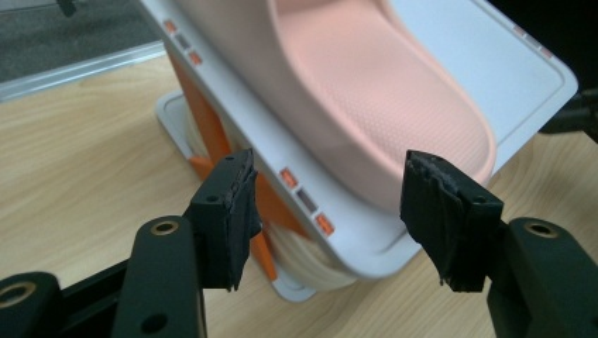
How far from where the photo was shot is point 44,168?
11.20 inches

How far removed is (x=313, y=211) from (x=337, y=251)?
0.020 m

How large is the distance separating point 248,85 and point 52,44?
134.1 centimetres

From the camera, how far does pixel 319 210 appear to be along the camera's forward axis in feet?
0.456

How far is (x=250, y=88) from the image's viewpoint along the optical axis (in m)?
0.162

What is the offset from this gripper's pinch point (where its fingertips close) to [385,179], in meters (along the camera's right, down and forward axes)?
(0.028, 0.003, 0.023)

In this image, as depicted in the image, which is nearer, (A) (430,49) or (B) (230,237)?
(B) (230,237)

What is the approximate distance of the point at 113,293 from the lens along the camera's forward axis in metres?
0.065

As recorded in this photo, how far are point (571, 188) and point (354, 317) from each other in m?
0.369

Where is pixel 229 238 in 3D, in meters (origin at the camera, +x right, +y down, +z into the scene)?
(-0.017, 0.017, 0.075)

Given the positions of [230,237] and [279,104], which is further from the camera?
[279,104]

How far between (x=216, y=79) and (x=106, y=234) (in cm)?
20.0

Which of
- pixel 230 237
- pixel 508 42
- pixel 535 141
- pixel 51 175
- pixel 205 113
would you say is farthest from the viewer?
pixel 535 141

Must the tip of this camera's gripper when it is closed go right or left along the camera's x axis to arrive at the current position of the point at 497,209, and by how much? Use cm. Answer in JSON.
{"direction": "right", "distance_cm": 3.6}

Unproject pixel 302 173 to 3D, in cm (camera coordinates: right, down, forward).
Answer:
(0.2, 0.2, 14.6)

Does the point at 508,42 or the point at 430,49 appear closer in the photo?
the point at 430,49

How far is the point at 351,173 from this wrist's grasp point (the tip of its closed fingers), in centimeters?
3.2

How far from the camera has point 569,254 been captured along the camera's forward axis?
0.060 m

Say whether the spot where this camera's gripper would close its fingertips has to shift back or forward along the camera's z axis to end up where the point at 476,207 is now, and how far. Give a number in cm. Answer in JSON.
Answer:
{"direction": "back", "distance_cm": 4.1}

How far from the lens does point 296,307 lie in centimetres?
27.7

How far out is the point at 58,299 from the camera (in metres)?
0.056

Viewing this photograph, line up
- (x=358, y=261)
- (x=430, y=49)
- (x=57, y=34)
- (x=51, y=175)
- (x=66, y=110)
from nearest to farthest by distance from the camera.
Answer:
(x=358, y=261), (x=430, y=49), (x=51, y=175), (x=66, y=110), (x=57, y=34)

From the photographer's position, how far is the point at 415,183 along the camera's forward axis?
0.312 ft

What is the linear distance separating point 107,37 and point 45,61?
0.225m

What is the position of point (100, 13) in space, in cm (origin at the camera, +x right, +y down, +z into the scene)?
(-79.1, -62.3, 121.1)

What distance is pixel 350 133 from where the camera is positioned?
0.132 meters

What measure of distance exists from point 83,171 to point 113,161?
2.7cm
